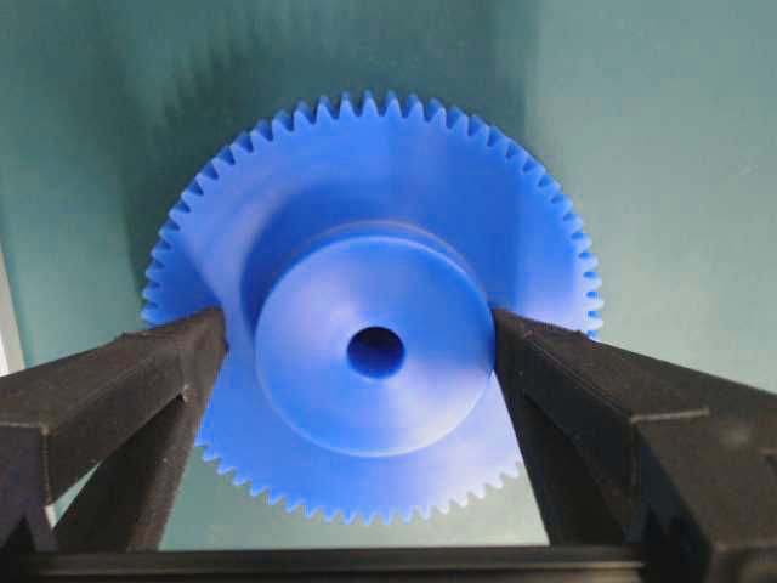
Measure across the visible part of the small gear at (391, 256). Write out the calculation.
Physical size ≈ 10.1 cm
Edge pixels: (255, 495), (473, 115)
Size in pixels = √((473 − 255)² + (495 − 115)²) = 438 px
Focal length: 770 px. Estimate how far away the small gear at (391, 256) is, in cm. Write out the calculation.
Distance from the camera = focal length × physical size ÷ size in pixels = 770 × 10.1 ÷ 438 = 17.8 cm
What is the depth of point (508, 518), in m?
0.21
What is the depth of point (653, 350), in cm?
19.5
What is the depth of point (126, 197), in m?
0.18
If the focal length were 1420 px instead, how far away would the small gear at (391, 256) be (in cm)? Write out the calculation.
Distance from the camera = focal length × physical size ÷ size in pixels = 1420 × 10.1 ÷ 438 = 32.7 cm
